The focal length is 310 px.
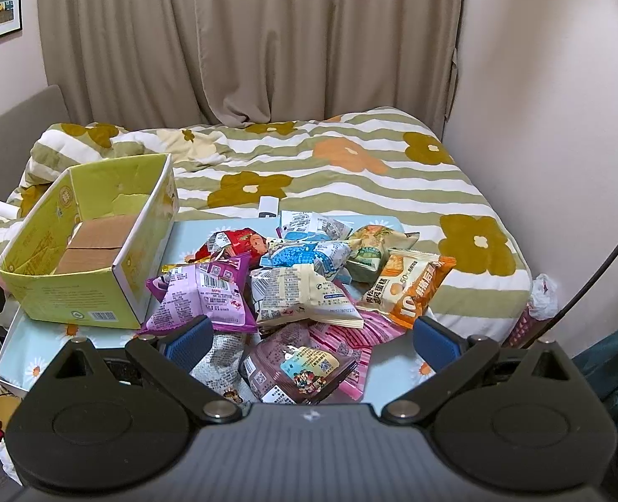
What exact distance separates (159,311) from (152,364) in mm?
264

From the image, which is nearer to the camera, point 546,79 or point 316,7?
point 546,79

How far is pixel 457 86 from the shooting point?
126.6cm

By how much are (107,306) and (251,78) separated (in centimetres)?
128.6

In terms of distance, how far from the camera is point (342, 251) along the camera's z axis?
34.8 centimetres

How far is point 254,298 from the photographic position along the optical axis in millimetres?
354

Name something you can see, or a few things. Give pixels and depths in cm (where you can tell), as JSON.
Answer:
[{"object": "blue daisy cloth", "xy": [35, 356]}, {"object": "empty yellow-green cardboard box", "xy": [93, 247], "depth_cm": 50.3}, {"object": "striped flower blanket", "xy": [348, 172], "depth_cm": 97.6}]

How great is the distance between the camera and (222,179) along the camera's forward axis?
1026 mm

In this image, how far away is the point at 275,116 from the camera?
1.436 m

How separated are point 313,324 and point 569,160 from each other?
0.902 metres

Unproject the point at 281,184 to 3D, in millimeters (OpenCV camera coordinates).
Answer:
(-88, -214, 982)

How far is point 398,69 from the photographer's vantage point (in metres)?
1.327

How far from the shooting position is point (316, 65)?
1280 mm

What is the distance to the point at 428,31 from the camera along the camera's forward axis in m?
1.158

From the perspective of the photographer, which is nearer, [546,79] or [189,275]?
[189,275]

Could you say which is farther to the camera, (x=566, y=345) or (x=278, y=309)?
(x=566, y=345)

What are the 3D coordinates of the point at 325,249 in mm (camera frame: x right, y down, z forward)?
(18, -1, 336)

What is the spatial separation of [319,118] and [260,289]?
1347mm
